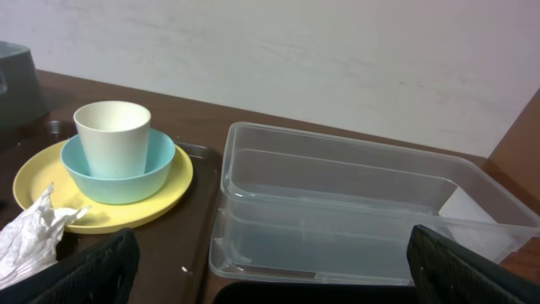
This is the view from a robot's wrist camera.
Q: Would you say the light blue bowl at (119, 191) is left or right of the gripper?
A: left
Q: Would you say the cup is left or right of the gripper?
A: left
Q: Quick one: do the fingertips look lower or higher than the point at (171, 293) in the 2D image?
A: Higher
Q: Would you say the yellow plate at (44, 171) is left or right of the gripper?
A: left
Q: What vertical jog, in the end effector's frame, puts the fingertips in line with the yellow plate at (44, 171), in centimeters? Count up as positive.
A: -8.0
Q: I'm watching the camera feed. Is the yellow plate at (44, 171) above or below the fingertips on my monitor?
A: Above
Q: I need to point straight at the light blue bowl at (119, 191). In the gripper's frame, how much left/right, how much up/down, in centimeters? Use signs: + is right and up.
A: -15.9, -8.9
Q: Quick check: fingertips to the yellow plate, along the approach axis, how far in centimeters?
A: 20.0
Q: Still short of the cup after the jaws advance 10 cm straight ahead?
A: Yes
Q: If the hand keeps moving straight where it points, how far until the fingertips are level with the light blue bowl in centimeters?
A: 17.4
